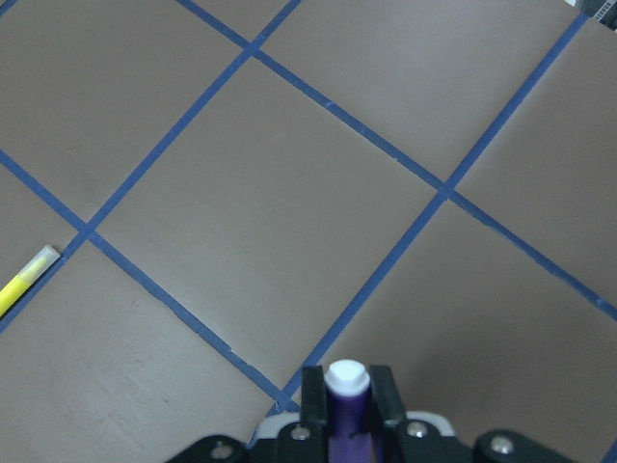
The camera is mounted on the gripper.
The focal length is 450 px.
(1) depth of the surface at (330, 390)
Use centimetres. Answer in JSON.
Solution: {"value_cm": 13.9}
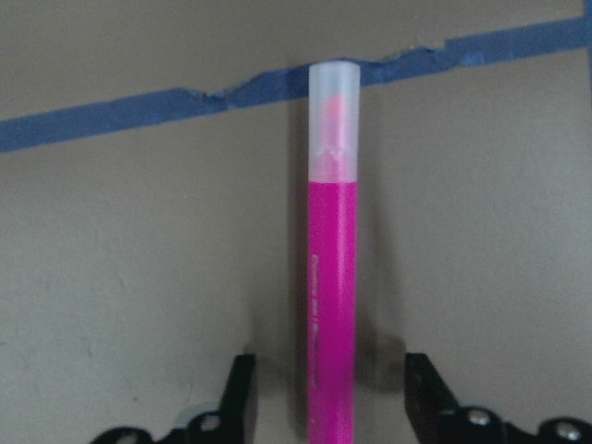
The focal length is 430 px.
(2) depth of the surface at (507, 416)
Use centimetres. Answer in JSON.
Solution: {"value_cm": 16.1}
